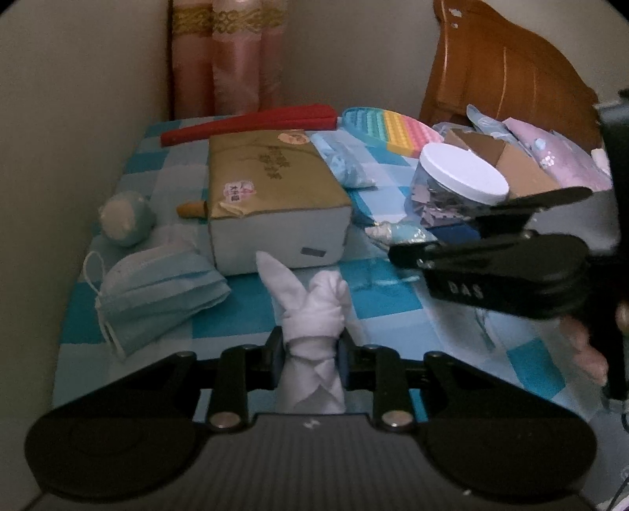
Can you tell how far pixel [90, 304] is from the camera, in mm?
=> 172
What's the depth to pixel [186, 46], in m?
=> 0.416
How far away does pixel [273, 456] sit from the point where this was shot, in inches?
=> 1.8
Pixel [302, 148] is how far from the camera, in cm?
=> 23.3
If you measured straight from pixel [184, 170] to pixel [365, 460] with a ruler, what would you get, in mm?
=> 335
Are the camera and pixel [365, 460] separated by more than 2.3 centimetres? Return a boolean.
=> True
